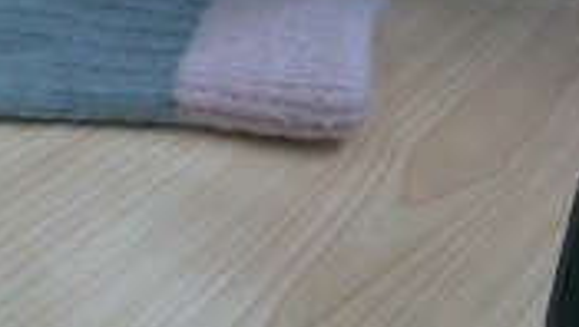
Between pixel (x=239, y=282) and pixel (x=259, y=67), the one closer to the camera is pixel (x=239, y=282).
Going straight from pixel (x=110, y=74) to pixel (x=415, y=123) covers 0.090 meters.
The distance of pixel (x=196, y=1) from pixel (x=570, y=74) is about 0.123 meters.
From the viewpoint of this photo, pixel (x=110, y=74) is 0.206 meters away.
